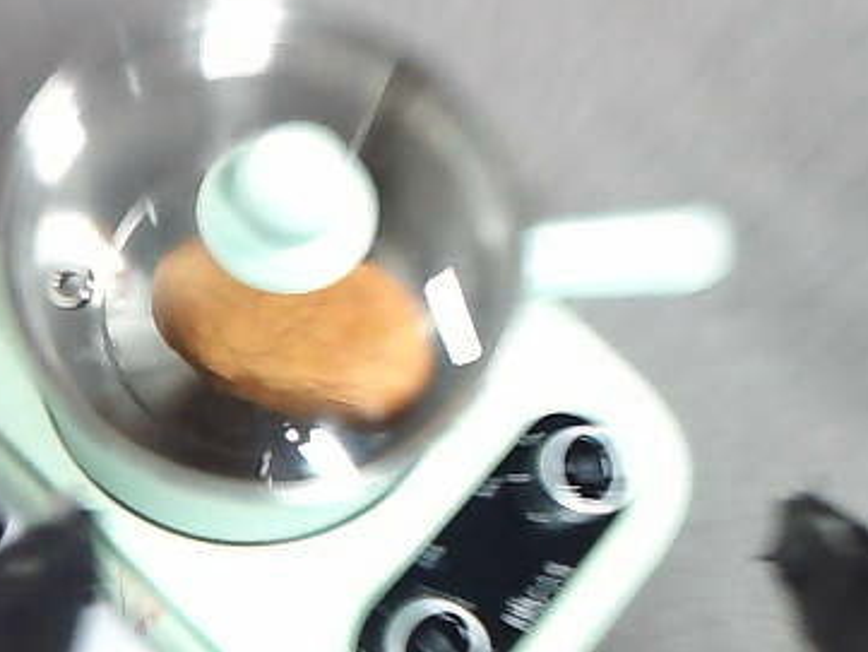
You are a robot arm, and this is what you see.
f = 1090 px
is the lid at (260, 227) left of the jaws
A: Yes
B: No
A
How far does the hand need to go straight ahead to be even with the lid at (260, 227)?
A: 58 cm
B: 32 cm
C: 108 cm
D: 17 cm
D
